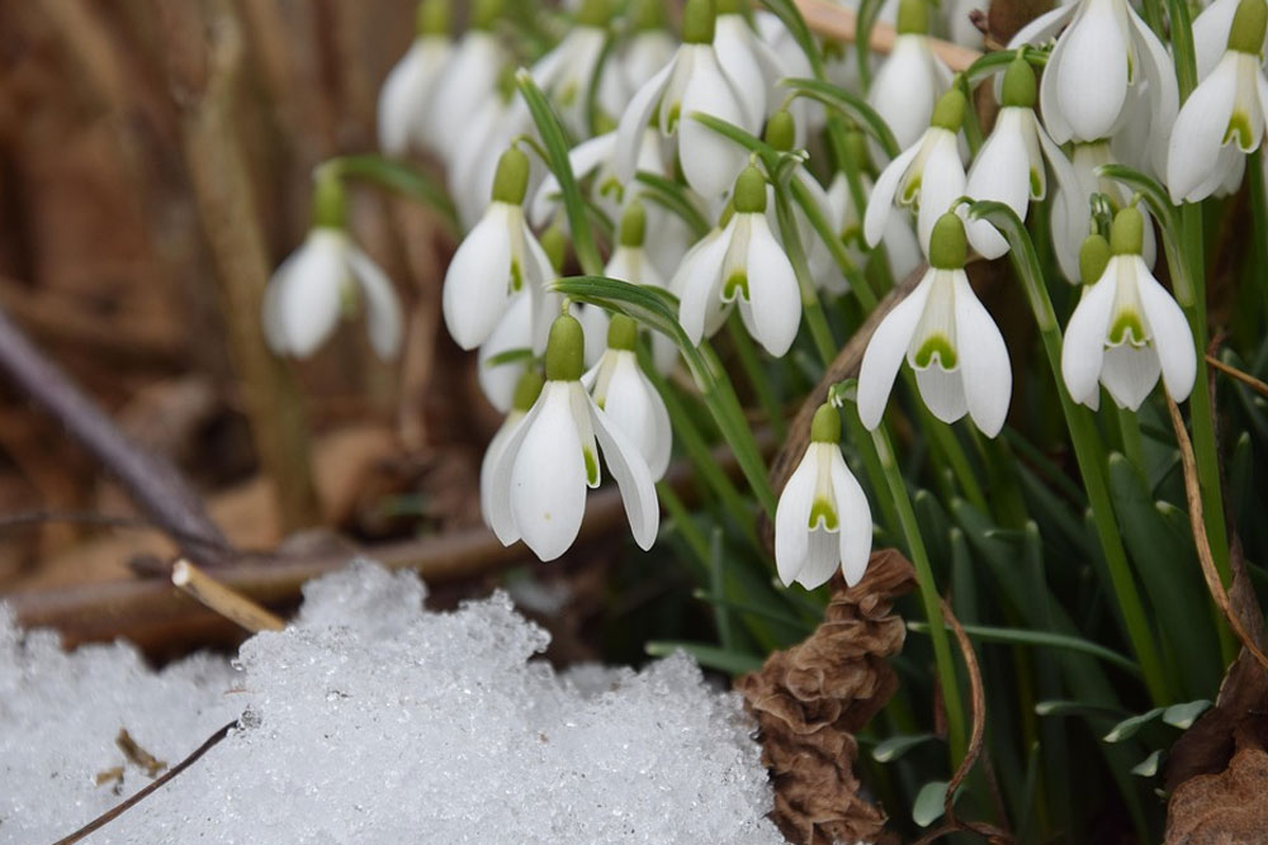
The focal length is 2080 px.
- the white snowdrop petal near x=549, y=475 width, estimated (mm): 9
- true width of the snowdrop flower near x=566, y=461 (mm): 19
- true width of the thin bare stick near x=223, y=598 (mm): 4
